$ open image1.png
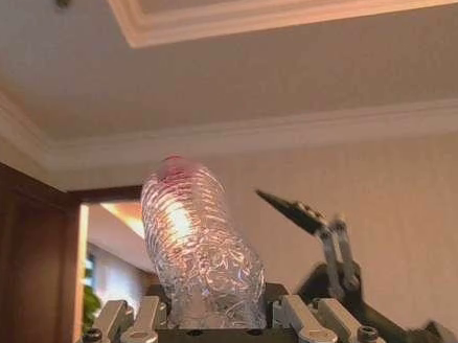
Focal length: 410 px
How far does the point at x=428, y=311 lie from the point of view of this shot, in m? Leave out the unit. 2.41
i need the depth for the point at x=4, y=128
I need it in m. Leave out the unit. 2.46
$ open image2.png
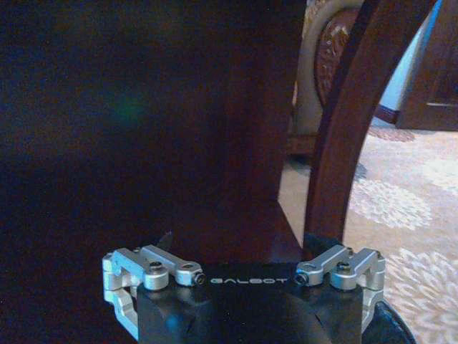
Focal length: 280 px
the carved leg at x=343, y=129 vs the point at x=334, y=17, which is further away point at x=334, y=17
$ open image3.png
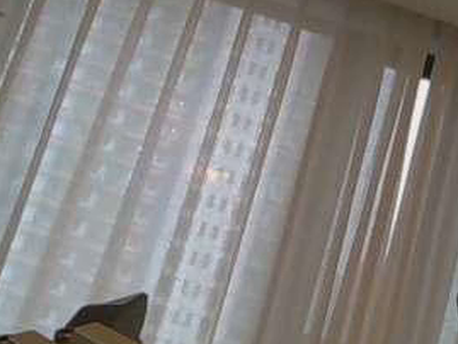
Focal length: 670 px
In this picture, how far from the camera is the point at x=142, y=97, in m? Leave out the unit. 2.52
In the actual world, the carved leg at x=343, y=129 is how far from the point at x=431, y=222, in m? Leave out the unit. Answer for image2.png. 0.86
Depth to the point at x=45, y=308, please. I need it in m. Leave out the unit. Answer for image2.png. 0.60
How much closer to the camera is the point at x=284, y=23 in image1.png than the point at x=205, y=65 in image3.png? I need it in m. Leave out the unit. 0.48
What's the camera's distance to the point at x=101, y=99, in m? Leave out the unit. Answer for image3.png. 2.50
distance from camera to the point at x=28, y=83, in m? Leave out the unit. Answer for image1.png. 2.35
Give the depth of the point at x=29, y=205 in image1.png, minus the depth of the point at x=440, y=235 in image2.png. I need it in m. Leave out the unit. 1.43
